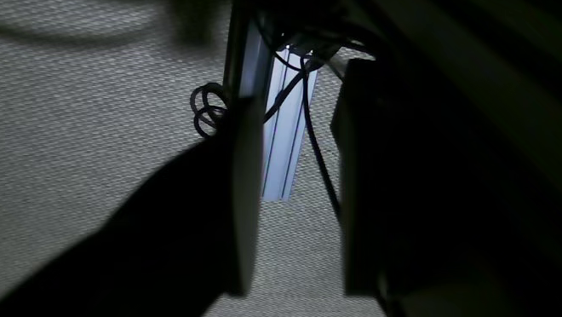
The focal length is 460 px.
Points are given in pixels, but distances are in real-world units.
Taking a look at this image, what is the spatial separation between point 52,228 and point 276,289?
389 millimetres

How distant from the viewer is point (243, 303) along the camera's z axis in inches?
34.30

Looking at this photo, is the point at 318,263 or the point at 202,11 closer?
the point at 202,11

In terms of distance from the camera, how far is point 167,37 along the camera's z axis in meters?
0.598

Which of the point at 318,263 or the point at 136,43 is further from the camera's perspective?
the point at 318,263

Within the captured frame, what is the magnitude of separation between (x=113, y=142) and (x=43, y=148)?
0.096 meters

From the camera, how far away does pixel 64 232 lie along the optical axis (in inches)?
29.97

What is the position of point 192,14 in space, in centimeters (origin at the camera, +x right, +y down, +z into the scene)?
(-10.8, -17.8, 58.3)

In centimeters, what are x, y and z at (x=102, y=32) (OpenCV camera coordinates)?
(-21.8, -15.5, 58.9)

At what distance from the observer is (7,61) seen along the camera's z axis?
600mm

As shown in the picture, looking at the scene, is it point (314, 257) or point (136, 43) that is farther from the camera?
point (314, 257)

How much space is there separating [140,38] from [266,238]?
0.374 m

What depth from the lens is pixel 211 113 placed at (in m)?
0.664

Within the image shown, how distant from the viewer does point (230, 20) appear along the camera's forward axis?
0.581 m

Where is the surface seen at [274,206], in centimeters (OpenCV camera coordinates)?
(-0.9, 7.8, 74.7)

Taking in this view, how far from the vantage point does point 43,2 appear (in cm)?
56.3

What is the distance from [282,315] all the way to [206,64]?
0.522 meters

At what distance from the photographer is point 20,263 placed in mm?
790

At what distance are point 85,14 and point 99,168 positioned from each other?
22.8 cm

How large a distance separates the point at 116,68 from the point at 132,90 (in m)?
0.035

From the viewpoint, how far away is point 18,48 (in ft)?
1.939
